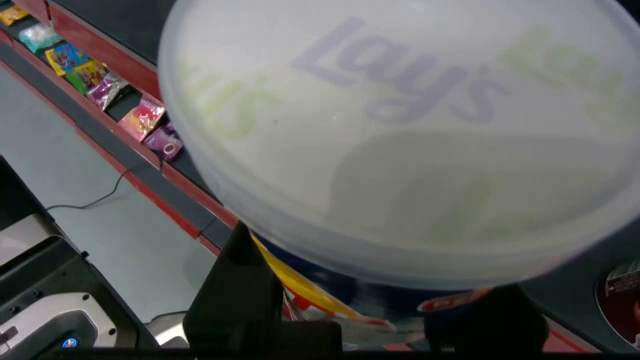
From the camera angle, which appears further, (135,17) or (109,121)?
(109,121)

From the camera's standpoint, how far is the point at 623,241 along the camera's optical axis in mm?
282

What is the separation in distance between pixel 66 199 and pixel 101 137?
0.949 ft

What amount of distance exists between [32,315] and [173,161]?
50.4cm

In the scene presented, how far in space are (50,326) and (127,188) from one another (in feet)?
3.584

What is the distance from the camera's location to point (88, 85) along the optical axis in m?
0.968

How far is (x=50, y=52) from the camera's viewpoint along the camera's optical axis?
105.5 centimetres

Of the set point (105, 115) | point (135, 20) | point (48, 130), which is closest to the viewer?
point (135, 20)

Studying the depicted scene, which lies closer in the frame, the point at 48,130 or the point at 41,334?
the point at 41,334

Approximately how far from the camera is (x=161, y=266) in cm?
121.2

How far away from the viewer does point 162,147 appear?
0.859 metres

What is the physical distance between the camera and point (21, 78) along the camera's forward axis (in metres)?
1.649

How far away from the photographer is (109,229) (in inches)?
50.87

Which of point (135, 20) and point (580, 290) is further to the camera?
point (135, 20)

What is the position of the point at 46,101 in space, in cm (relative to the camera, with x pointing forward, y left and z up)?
(158.5, 130.8, 39.5)

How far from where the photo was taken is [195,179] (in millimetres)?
796

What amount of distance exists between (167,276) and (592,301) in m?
1.233

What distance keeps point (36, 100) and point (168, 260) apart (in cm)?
114.6

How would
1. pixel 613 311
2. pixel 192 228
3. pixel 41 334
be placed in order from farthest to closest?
pixel 192 228 > pixel 41 334 > pixel 613 311

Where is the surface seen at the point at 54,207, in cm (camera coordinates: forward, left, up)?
(134.6, 107.7, -10.1)

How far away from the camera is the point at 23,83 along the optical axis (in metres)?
1.656

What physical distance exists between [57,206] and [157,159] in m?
0.812

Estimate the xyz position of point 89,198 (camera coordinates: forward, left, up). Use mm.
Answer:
(1348, 935, -65)
